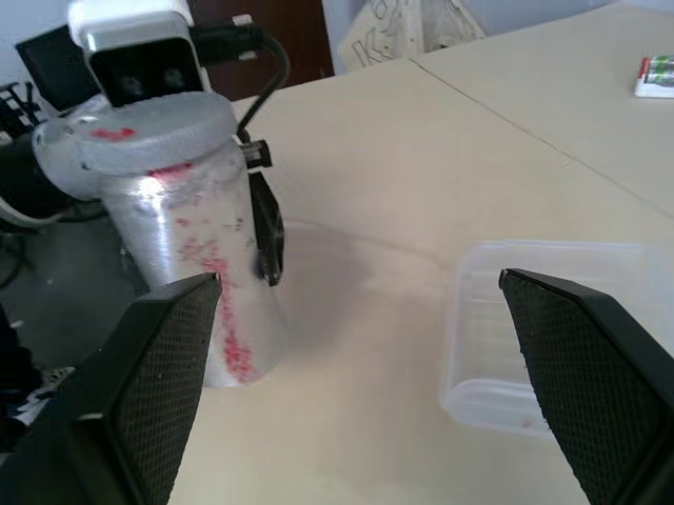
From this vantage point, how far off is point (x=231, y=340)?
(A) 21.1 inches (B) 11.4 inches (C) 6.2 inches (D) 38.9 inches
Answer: C
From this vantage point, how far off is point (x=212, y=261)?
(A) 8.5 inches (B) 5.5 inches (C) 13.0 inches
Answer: B
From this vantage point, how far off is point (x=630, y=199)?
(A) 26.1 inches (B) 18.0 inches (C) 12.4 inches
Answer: C
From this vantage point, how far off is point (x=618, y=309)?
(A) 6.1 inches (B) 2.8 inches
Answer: B
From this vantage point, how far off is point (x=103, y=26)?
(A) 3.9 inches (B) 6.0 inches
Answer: B
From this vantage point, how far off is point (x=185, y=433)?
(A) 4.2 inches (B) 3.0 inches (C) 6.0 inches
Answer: B
